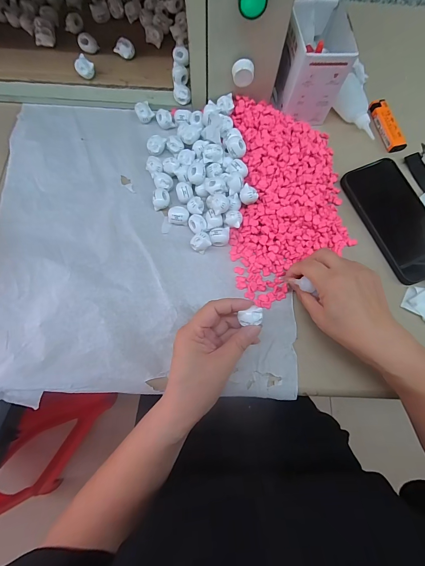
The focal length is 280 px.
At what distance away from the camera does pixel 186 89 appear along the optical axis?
0.381 meters

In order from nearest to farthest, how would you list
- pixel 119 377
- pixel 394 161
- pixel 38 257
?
pixel 119 377 < pixel 38 257 < pixel 394 161

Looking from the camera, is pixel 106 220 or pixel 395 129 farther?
pixel 395 129

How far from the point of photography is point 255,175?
0.349 m

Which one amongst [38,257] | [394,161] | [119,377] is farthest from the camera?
[394,161]

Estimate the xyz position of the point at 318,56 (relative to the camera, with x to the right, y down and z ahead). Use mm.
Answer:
(118, -252, 315)

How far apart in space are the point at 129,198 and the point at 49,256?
0.119 metres

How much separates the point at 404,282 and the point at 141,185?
1.149 feet

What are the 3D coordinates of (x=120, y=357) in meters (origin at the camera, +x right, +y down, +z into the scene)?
(-0.100, 0.082, 0.308)

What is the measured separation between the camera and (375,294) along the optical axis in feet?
0.912

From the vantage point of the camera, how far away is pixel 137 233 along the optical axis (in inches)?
13.75

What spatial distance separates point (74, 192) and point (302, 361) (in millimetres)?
355

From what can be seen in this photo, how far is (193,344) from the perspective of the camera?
267 mm

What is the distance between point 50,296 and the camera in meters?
0.321

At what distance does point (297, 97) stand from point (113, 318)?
357 millimetres

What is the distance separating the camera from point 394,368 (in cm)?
26.0

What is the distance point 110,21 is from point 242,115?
0.265m

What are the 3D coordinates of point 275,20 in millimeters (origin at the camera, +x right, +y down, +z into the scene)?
(65, -273, 294)

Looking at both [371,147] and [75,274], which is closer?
[75,274]

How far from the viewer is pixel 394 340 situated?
0.866 ft

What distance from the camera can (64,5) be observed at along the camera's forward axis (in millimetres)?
431

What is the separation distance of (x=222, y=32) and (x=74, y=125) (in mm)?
226

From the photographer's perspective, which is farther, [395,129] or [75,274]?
[395,129]
